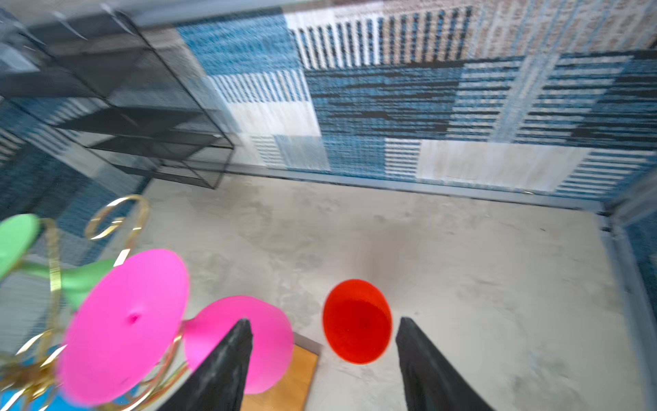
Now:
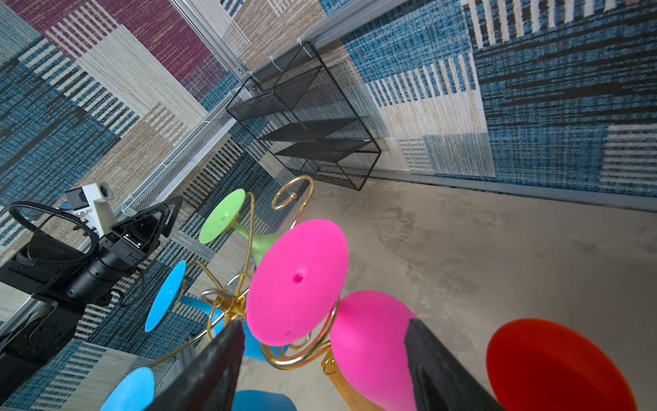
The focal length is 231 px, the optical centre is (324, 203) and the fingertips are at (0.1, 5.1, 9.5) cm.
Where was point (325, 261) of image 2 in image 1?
[165, 295]
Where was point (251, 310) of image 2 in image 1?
[70, 370]
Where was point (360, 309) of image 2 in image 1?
[215, 320]
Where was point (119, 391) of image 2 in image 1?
out of view
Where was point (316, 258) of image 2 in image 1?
[153, 293]
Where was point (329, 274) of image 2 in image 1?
[172, 307]
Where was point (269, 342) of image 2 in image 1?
[101, 400]
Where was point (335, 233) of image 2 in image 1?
[174, 264]
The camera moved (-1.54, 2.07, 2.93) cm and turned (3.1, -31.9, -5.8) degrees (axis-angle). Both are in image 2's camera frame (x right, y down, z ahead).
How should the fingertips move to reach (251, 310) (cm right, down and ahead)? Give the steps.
In image 1: (70, 370)
Lens distortion: small, but non-square pixels can throw off triangulation
Estimated depth ~ 14.1 cm
Right of the camera ~ -4.5 cm
Down from the camera ~ 6.1 cm
From the fingertips = (right, down, depth) - fingertips = (-4.5, 6.1, 14.1) - (0.1, 5.1, 9.5) = (-4.6, 1.0, 4.6) cm
Between the fingers? no
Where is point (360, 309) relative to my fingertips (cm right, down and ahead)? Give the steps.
In image 1: (215, 320)
Lens distortion: small
Corrected for the turn = (215, 320) rotated by (-3.1, 31.9, 5.8) degrees = (339, 319)
Parallax in x = 339 - 360 = -21 px
Pixels from centre = 339 - 324 = 15 px
Depth = (focal length * move right - pixels from centre * move ahead) / parallax = (231 * (-1.54) - 15 * 2.93) / (-21) = (-355.74 - 43.95) / (-21) = -399.69 / (-21) = 19.0 cm
Right of the camera ~ 3.0 cm
Down from the camera ~ 8.1 cm
From the fingertips = (right, down, depth) - fingertips = (3.0, 8.1, 19.0) - (0.1, 5.1, 9.5) = (2.9, 3.0, 9.5) cm
Between the fingers? no
